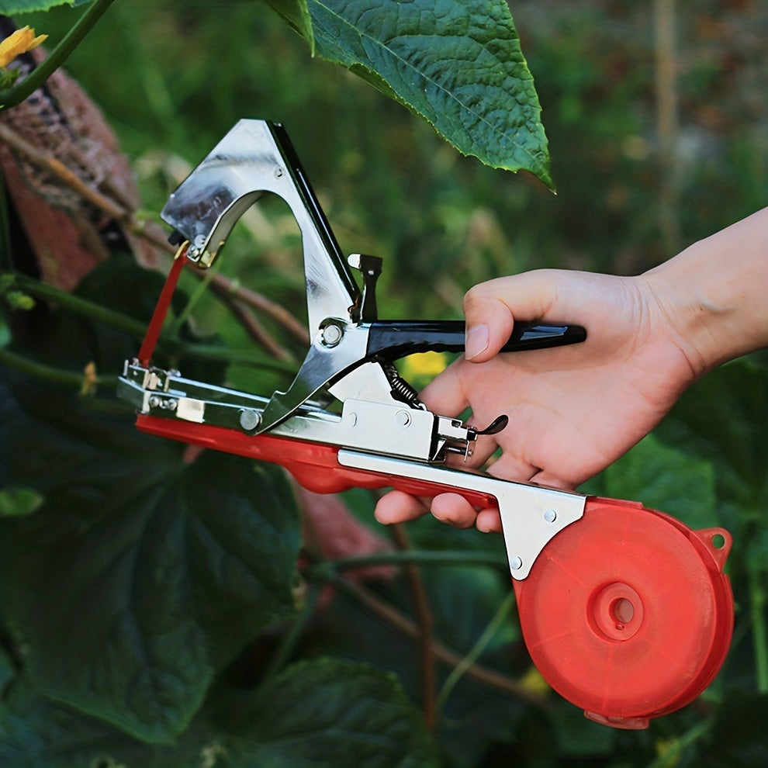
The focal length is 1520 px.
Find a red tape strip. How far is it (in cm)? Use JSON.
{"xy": [162, 309], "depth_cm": 71.3}
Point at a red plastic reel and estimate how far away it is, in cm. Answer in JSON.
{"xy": [628, 611], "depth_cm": 62.7}
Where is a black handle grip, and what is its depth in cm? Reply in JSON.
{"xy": [454, 337], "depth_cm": 65.2}
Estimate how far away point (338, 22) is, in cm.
66.3
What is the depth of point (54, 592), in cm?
83.7
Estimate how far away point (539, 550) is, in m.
0.630
